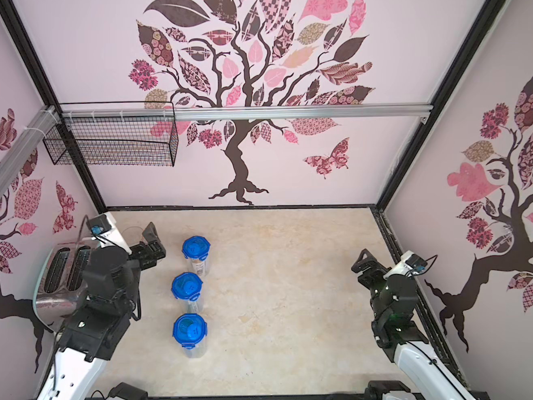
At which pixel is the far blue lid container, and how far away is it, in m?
(197, 249), 0.922 m
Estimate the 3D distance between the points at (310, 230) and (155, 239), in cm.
73.6
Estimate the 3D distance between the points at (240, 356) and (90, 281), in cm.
55.1
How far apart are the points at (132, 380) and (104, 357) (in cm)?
41.9
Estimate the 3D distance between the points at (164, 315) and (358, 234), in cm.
78.8
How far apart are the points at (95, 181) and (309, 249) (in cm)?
87.7
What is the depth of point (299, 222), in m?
1.191
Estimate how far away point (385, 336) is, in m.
0.618
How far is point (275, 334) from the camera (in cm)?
89.9
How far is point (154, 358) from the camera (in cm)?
85.9
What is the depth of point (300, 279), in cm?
102.6
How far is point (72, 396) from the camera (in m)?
0.416
